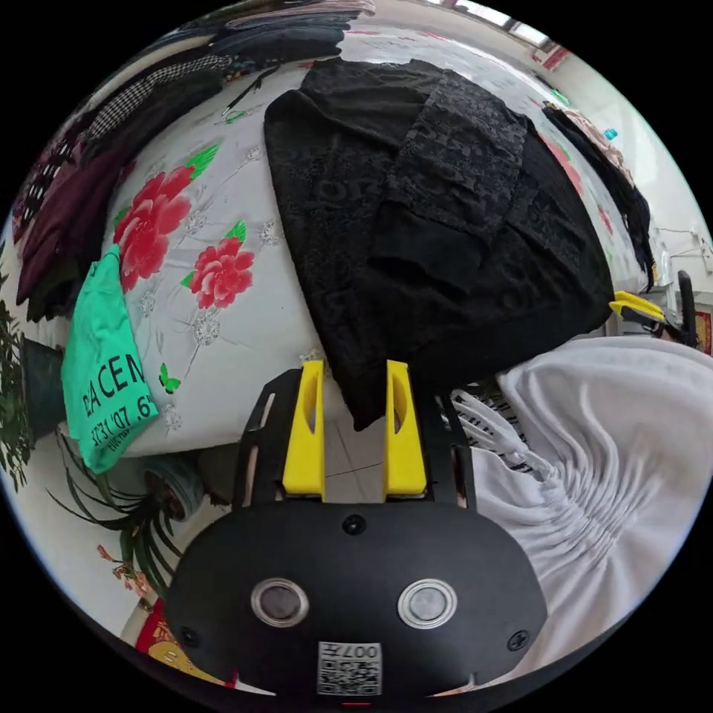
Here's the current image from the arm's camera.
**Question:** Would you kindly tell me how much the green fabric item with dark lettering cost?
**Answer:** Sorry, the photo can't show that.

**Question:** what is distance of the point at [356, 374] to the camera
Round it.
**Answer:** 16 cm

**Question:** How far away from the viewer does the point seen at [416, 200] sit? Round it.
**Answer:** 16 cm

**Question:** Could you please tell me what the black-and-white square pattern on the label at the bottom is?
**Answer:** A QR code.

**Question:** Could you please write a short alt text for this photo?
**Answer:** A gripper with yellow fingertips faces clothes laid out on a floral-patterned cover.

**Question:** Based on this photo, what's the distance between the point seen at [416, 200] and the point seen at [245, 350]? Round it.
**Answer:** 21 cm

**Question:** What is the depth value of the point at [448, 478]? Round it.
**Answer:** 6 cm

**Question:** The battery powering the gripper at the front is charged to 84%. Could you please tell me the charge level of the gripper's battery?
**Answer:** It's at 84%.

